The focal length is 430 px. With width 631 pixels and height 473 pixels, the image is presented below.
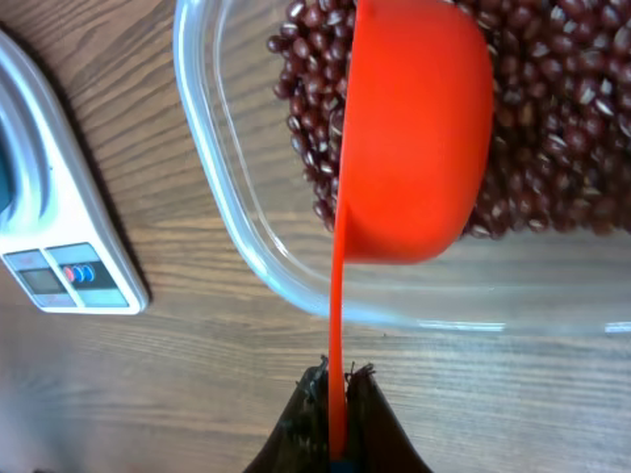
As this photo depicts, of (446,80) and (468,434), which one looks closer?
(446,80)

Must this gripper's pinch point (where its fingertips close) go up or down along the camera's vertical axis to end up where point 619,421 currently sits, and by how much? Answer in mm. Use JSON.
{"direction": "down", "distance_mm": 45}

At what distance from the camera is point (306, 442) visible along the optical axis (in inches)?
2.47

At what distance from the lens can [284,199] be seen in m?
0.225

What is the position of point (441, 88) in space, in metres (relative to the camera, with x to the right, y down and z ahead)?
(0.028, -0.033, 0.092)

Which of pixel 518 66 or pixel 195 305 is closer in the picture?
pixel 518 66

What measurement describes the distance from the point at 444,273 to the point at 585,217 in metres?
0.080

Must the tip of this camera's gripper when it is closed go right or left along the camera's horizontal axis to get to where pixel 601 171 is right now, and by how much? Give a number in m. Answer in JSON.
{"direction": "right", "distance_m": 0.074}

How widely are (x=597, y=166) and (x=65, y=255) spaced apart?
34.0 cm

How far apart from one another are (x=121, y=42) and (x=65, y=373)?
37.5 cm

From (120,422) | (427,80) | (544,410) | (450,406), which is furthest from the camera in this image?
(120,422)

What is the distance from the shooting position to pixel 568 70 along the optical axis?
118mm

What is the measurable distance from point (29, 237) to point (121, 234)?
0.268 feet

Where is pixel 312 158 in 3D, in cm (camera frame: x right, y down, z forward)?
(-0.1, -2.9, 15.7)

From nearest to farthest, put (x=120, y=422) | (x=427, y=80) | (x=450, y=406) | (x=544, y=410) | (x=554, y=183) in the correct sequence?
(x=427, y=80) < (x=554, y=183) < (x=544, y=410) < (x=450, y=406) < (x=120, y=422)

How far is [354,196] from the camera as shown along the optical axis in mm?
94

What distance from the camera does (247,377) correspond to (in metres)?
0.303

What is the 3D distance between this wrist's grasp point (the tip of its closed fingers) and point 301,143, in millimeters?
94

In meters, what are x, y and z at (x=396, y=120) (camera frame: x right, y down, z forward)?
(0.018, -0.025, 0.092)

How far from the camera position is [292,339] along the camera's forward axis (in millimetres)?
263

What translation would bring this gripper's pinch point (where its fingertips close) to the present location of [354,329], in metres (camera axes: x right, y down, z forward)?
(0.014, 0.016, 0.139)

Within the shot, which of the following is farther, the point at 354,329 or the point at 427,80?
the point at 354,329

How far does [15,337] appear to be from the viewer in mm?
505

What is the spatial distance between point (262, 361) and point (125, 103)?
7.18 inches

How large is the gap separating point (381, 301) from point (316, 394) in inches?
5.62

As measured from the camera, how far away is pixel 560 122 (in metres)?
0.122

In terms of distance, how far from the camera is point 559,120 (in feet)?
0.401
